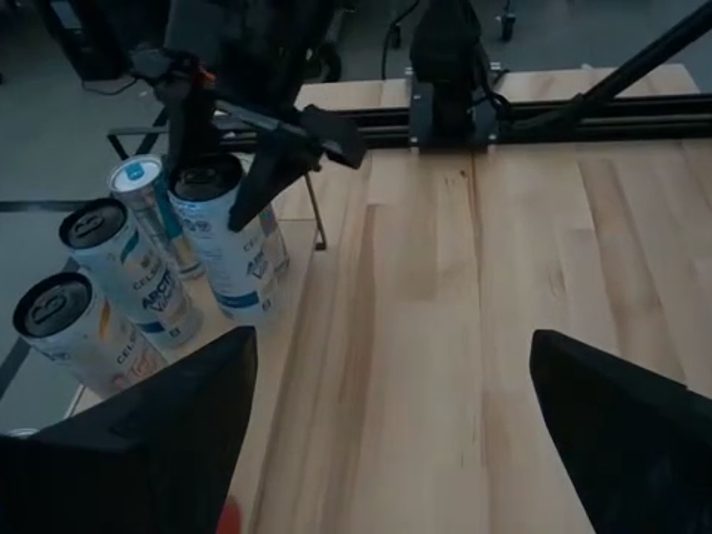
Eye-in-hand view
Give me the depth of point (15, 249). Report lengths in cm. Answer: The camera is 201.3 cm from point (15, 249).
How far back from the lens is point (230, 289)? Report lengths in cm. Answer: 40.4 cm from the camera.
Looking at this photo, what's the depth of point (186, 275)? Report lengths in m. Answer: Its depth is about 0.525 m.
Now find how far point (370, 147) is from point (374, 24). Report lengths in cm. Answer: It comes to 242.3 cm.
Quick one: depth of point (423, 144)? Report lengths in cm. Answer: I'd say 68.3 cm.
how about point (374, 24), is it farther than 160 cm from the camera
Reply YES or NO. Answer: YES
